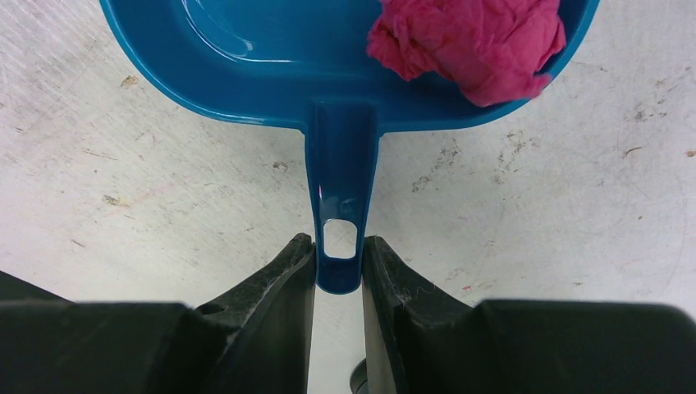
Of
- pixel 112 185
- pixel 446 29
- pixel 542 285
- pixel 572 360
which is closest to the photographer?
pixel 572 360

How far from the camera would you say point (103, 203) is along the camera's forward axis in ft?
0.541

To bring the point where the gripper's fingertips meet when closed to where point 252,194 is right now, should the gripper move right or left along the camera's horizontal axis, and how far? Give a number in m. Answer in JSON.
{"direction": "left", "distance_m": 0.040}

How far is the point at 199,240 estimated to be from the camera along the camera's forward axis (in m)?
0.186

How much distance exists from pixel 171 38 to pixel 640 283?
30.3cm

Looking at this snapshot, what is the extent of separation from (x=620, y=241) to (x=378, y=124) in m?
0.190

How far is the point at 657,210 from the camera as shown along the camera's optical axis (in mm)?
187

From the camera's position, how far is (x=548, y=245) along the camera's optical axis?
20.4 centimetres

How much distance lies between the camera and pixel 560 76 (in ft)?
0.431

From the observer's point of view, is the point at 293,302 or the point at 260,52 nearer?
the point at 293,302

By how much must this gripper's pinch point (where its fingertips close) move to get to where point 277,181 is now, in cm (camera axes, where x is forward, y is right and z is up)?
(1.2, -2.8, 2.5)

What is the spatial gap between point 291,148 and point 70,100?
0.270 ft

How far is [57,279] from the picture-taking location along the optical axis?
0.205 metres

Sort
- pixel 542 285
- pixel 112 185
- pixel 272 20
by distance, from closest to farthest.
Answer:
pixel 272 20 → pixel 112 185 → pixel 542 285

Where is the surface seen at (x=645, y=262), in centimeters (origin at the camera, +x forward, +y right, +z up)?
(22.0, 18.8, -4.1)

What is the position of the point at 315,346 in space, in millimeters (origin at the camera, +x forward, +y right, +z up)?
(281, -24, -119)

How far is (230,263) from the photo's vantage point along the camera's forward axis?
20.2 centimetres

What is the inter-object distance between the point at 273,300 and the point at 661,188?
20.0 centimetres

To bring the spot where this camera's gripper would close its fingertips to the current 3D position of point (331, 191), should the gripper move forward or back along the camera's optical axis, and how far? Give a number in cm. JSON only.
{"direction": "back", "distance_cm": 3.0}

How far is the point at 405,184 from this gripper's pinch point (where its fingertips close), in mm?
42

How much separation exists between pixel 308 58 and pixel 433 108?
4.2 centimetres

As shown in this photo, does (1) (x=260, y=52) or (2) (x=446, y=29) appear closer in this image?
(2) (x=446, y=29)

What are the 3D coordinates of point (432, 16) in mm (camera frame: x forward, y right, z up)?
(82, 20, 42)

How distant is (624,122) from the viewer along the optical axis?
14.7 centimetres

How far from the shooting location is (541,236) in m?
0.197

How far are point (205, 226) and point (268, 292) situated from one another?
0.358 ft
